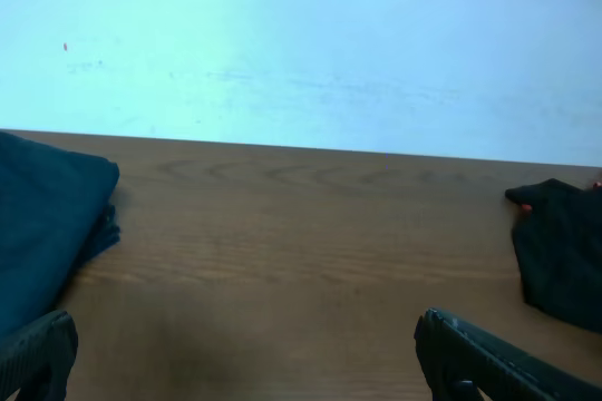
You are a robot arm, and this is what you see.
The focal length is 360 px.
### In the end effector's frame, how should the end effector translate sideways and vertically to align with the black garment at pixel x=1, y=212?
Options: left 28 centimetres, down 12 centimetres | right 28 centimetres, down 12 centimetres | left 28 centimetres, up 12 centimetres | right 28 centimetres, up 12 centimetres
left 28 centimetres, down 12 centimetres

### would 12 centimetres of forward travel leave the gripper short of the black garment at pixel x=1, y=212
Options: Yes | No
Yes

